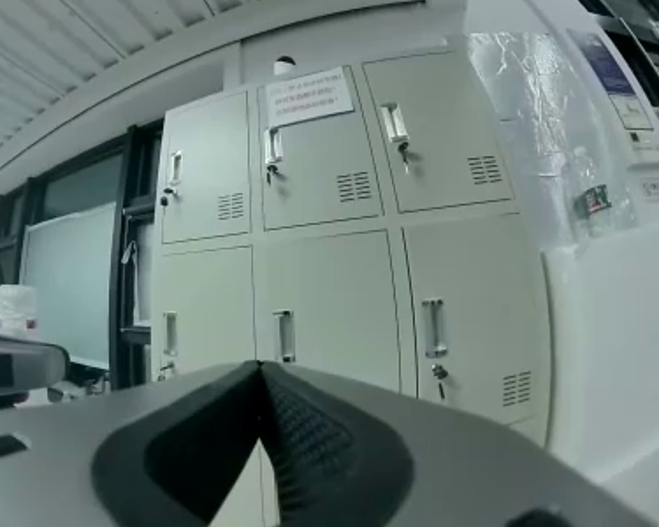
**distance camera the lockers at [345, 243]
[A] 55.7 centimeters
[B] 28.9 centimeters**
A

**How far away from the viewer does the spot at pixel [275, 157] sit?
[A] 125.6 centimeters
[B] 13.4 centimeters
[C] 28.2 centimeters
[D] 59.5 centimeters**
D

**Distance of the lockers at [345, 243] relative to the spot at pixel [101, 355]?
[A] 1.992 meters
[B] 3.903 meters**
A

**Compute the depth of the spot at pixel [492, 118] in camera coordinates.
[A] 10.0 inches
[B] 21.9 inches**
B

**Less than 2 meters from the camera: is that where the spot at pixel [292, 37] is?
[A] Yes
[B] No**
A

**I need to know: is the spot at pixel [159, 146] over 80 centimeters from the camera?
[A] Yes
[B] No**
A

